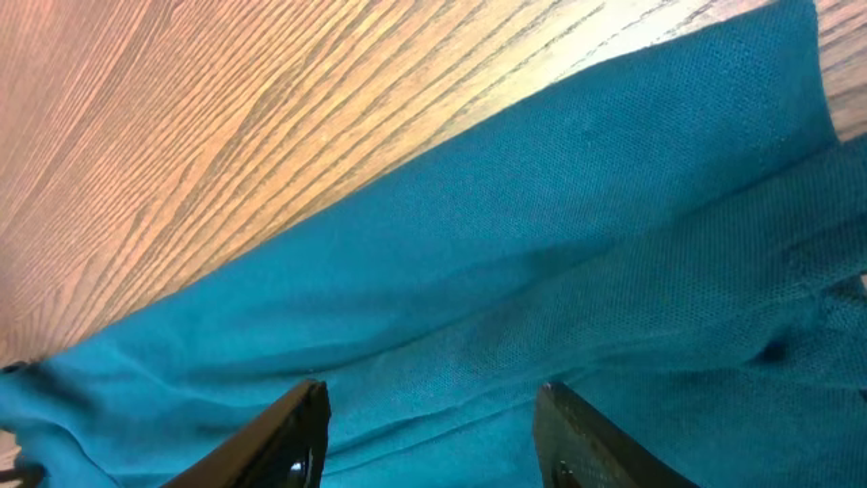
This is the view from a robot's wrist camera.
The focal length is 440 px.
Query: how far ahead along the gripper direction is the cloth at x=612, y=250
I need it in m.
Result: 0.073
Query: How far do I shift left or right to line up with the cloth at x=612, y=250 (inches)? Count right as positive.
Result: +2.6
